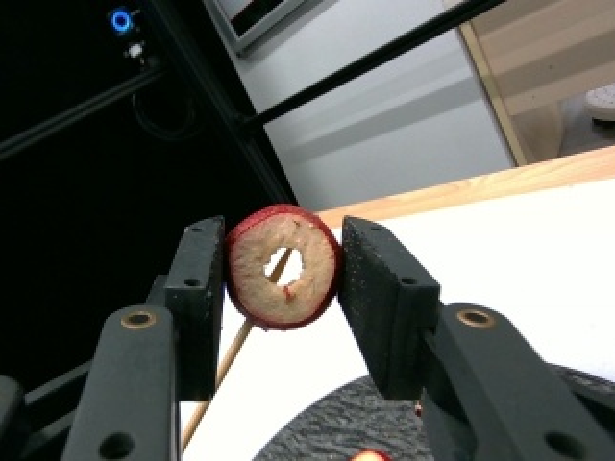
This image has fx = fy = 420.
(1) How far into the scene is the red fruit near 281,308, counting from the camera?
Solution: It's roughly 10.4 centimeters from the lens.
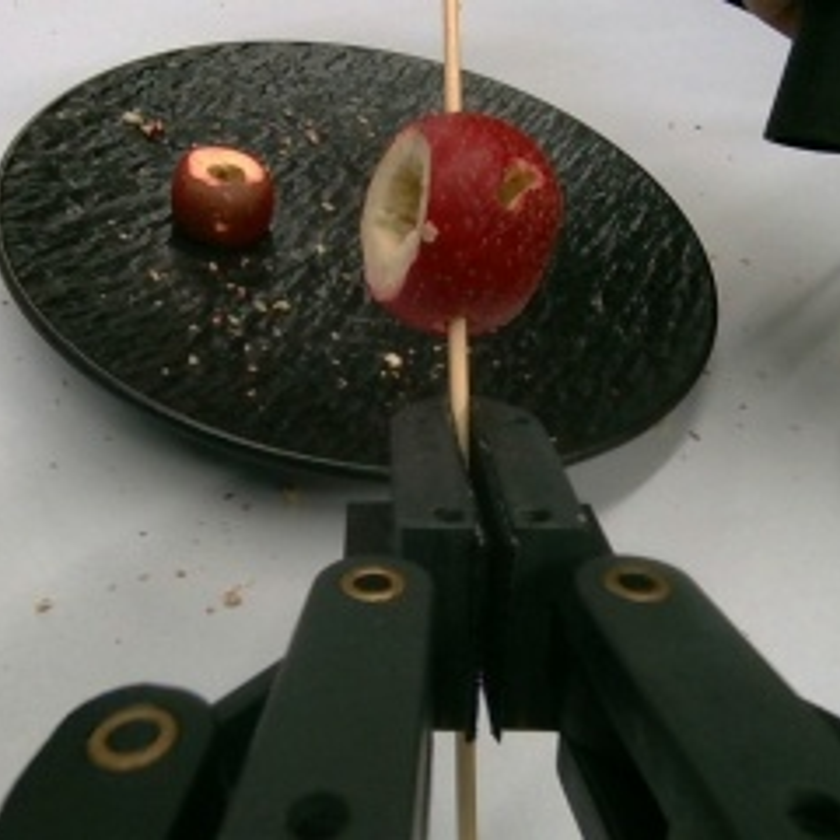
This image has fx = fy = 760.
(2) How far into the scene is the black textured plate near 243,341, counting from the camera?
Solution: It's roughly 19.2 centimeters from the lens.
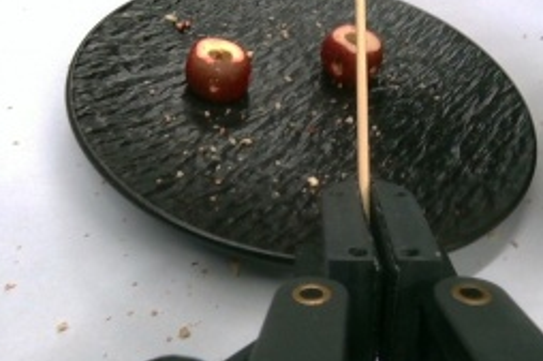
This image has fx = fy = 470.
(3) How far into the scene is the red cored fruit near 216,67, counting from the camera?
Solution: It's roughly 20.2 centimeters from the lens.
